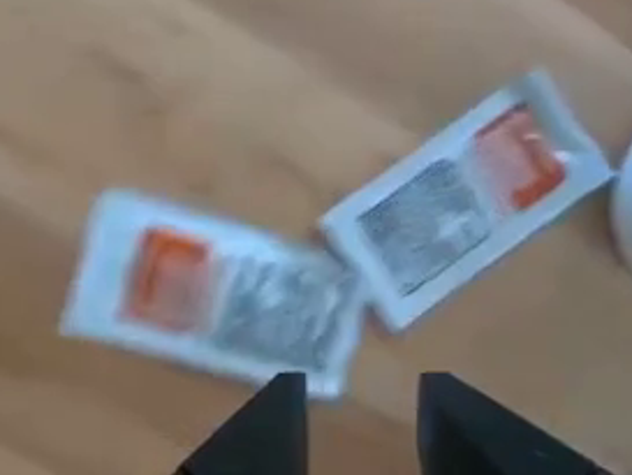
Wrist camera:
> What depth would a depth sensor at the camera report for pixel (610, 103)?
177 mm
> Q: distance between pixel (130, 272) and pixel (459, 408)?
91 mm
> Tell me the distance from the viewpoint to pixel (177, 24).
157 mm
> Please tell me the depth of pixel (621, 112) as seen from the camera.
178 mm
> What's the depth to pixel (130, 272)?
160 mm
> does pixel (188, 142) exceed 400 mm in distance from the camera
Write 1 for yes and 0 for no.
0
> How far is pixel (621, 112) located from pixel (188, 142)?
100 mm
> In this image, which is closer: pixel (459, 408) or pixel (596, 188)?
pixel (459, 408)
